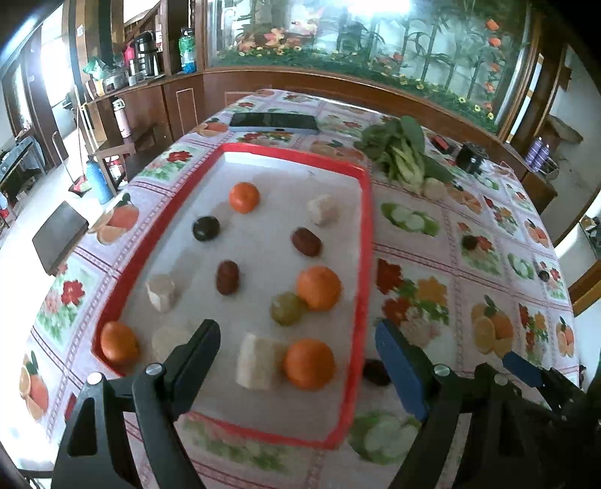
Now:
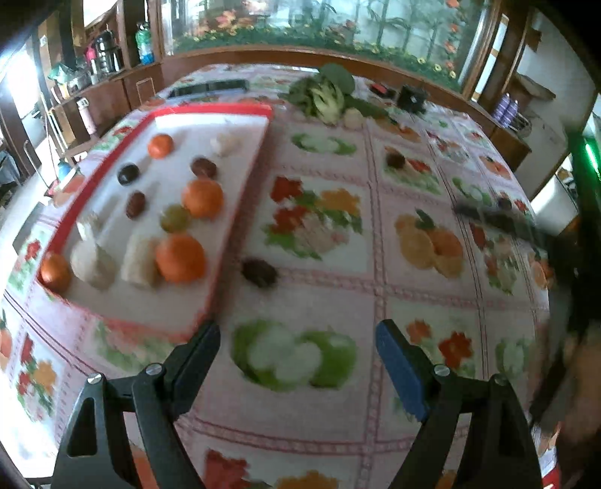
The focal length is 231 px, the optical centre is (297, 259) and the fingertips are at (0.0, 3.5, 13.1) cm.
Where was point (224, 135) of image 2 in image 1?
[324, 200]
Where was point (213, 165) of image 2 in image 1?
[317, 240]
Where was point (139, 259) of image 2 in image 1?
[263, 365]
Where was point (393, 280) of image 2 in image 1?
[468, 367]
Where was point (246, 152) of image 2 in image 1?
[348, 226]
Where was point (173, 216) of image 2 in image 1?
[287, 306]
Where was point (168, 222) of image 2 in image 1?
[281, 314]
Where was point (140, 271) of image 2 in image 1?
[267, 379]
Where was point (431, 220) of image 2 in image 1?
[494, 305]
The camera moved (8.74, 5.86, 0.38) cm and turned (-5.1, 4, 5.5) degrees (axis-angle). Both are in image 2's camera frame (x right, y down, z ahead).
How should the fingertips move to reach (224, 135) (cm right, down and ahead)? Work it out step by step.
In image 1: (324, 200)
Lens distortion: too large to triangulate
Depth by eye ≈ 22.5 cm
Right of the camera ≈ -8.2 cm
Down from the camera ≈ -14.0 cm
From the fingertips = (right, down, depth) - fingertips = (-8.2, -14.0, 22.5) - (0.0, 3.5, 13.1) = (-8.2, -17.5, 9.4) cm
If I closed now, would that point be between the fingertips? no
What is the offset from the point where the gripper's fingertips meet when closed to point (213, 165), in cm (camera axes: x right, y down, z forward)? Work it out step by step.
In image 1: (317, 240)
Lens distortion: too large to triangulate
Depth by eye ≈ 20.9 cm
Right of the camera ≈ -8.5 cm
Down from the camera ≈ -9.4 cm
From the fingertips = (right, down, depth) - fingertips = (-8.5, -9.4, 20.9) - (0.0, 3.5, 13.1) = (-8.5, -12.9, 7.8) cm
If I closed now, would that point be between the fingertips? no
